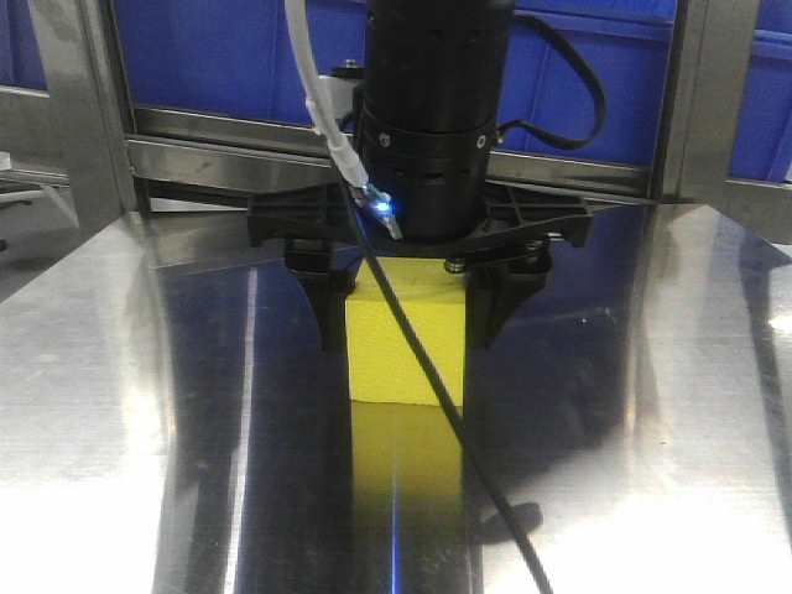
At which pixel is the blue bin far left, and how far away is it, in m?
(21, 60), 0.699 m
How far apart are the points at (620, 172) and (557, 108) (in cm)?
10.4
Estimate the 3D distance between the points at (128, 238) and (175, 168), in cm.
9.4
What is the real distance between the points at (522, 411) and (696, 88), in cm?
46.6
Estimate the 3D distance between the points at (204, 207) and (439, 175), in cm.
54.0
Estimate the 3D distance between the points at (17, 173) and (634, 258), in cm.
74.4
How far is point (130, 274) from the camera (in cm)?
68.3
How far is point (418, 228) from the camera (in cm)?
26.5
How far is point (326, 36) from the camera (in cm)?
69.2
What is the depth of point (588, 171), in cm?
70.0
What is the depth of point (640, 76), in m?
0.685
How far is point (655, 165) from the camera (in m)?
0.681
